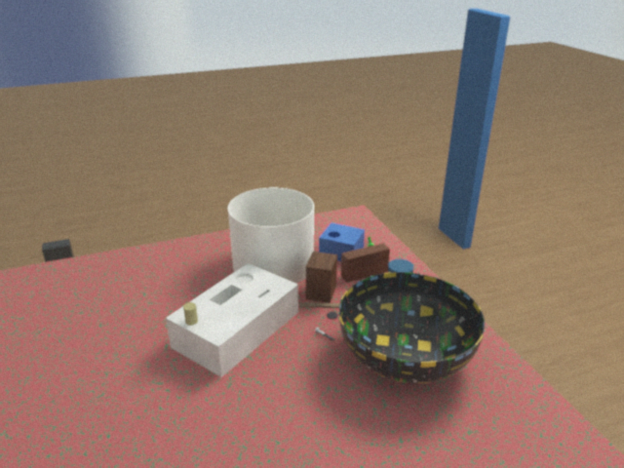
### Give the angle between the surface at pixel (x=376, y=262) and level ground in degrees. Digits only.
90

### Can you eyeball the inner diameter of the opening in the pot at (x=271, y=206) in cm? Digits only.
15.1

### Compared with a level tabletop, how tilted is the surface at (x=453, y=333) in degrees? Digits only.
43

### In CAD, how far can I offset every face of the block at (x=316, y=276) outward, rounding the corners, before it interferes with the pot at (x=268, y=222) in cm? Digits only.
1.9

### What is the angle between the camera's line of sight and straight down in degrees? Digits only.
60

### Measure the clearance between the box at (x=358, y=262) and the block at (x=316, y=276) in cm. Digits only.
2.3

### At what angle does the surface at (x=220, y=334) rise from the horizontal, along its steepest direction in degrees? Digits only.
0

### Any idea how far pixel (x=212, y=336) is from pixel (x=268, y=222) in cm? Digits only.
35.5

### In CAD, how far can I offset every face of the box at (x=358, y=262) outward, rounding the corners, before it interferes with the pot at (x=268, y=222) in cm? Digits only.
5.6

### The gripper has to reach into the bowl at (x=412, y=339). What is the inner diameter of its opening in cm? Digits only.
20.6

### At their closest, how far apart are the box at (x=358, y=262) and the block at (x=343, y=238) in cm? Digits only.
2.7

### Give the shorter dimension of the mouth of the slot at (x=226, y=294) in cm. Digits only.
2.5

